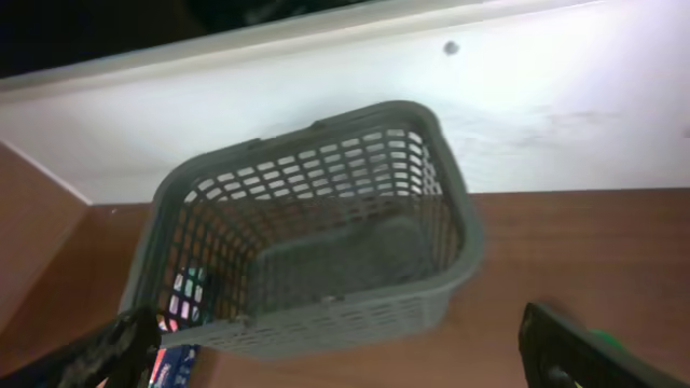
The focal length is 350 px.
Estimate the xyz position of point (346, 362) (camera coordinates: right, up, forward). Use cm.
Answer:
(0.8, -28.4, 58.3)

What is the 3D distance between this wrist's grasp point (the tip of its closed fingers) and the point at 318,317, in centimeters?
32.1

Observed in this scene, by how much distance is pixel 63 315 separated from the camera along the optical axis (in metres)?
0.811

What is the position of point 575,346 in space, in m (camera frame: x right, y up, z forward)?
(0.048, -0.032, 0.072)

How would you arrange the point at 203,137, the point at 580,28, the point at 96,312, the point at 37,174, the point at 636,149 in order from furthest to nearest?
the point at 37,174 > the point at 96,312 > the point at 203,137 > the point at 636,149 > the point at 580,28

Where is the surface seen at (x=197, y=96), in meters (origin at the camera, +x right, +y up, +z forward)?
(-0.260, 0.174, 0.628)

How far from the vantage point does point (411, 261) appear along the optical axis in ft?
2.076

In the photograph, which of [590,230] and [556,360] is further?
[590,230]

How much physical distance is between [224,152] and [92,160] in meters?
0.517

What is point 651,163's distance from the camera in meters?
0.582

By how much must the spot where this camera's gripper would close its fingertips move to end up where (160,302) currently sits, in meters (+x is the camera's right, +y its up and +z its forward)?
(-0.242, -0.111, 0.367)

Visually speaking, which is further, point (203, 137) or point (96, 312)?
point (96, 312)

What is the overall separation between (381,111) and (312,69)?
0.129 meters

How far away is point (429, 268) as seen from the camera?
61.5 cm

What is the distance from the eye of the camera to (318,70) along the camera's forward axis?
1.786ft

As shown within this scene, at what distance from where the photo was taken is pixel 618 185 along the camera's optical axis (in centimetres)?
64.0

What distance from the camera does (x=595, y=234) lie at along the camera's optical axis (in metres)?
0.605

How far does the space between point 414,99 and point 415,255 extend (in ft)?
0.904

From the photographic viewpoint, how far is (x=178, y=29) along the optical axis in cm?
56.7

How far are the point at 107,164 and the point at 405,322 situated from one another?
31.77 inches

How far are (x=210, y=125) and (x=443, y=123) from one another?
440 mm

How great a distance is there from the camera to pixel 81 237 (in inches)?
37.96

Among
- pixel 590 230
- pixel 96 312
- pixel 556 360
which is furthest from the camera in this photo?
pixel 96 312

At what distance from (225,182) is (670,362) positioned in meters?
0.701

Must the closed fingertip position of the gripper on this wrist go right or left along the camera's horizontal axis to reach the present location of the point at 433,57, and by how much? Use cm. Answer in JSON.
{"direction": "right", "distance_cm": 13.1}

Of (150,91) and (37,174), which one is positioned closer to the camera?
(150,91)

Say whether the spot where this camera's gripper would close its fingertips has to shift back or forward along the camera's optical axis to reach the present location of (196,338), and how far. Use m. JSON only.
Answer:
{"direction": "forward", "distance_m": 0.283}
